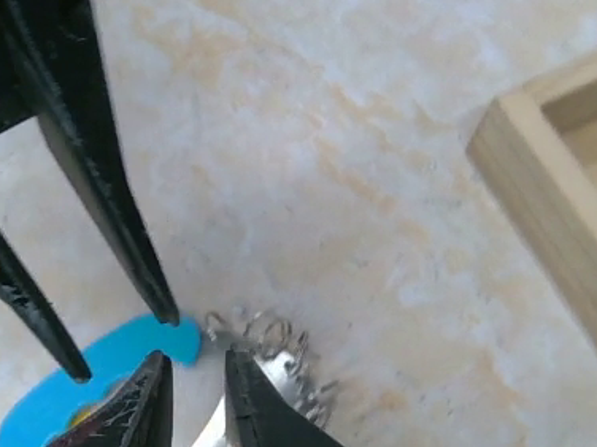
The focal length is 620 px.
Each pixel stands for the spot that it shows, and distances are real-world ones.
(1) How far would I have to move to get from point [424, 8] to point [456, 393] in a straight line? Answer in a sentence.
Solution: A straight line from point [424, 8] to point [456, 393] would be 225 millimetres long.
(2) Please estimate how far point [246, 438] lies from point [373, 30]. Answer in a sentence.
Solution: In the real scene, point [246, 438] and point [373, 30] are separated by 331 millimetres, point to point.
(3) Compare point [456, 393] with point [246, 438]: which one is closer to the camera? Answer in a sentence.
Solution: Looking at point [456, 393] and point [246, 438], the camera sits closer to point [246, 438].
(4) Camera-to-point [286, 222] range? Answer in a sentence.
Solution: In this image, the depth of point [286, 222] is roughly 332 millimetres.
